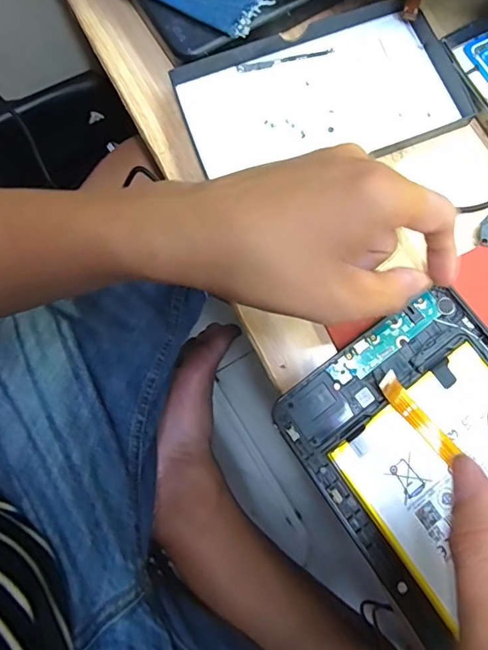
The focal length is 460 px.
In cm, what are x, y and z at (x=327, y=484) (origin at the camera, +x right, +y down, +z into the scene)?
(4.5, 7.9, 24.7)

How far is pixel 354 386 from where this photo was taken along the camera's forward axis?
0.825 feet

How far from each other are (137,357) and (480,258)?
316 millimetres

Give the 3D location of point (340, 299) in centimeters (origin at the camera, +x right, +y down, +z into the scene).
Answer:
(4.0, -1.1, 18.2)

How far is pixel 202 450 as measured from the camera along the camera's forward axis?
0.527 m

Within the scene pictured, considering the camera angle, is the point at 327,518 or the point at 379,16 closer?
the point at 379,16

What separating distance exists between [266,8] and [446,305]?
224 mm

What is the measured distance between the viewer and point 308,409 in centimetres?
25.4

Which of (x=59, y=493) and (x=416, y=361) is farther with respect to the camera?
(x=59, y=493)

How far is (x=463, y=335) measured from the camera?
244 mm

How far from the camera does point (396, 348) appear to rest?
25.0 centimetres

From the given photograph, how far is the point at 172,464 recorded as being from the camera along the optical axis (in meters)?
0.514

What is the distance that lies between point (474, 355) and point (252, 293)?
0.140 meters

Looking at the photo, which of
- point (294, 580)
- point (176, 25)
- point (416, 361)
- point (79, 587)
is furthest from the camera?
point (294, 580)

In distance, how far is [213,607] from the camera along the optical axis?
1.549ft

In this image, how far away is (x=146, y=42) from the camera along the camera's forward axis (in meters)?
0.299

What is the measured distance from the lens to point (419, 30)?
0.894ft

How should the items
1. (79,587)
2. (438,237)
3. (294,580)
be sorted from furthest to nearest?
(294,580), (79,587), (438,237)

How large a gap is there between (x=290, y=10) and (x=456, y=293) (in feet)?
0.712

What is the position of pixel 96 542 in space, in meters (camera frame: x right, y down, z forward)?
(-0.113, 0.167, 0.418)

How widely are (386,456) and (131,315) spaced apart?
276 millimetres

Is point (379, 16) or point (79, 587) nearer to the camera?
point (379, 16)

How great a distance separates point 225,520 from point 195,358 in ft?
0.541
